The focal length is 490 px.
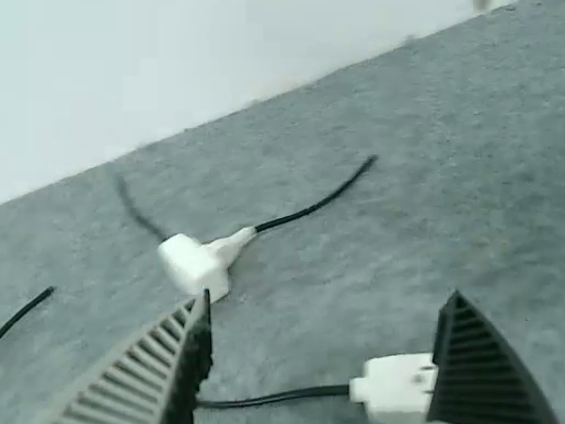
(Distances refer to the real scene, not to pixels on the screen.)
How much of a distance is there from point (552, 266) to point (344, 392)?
0.475 ft

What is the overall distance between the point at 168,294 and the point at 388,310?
0.140 m

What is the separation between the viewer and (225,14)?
439mm

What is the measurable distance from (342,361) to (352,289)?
0.160 feet

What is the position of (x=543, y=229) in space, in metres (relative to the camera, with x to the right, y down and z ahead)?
(0.162, 0.011, 0.316)

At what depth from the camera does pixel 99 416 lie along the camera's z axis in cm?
8.0

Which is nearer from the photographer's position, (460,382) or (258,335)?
(460,382)

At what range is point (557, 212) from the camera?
1.066 feet

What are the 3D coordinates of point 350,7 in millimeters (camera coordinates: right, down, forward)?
(67, -201, 493)

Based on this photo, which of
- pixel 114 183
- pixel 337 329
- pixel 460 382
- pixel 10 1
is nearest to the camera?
pixel 460 382

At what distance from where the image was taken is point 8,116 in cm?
39.7

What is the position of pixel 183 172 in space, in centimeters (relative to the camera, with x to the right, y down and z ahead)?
(-8.5, -3.4, 42.2)

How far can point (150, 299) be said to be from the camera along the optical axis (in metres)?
0.319

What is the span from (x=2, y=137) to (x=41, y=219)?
0.076 metres

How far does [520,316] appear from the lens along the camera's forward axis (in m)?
0.273

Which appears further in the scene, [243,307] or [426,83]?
[426,83]

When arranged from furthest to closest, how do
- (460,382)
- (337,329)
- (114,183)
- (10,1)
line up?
(114,183) > (10,1) > (337,329) > (460,382)

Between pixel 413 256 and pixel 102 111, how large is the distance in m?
0.292

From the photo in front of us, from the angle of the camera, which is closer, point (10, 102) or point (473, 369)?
point (473, 369)

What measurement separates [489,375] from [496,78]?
424 mm

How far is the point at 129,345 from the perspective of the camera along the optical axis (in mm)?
97

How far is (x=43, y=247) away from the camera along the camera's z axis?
1.232 feet

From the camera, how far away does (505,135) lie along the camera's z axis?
0.393 metres
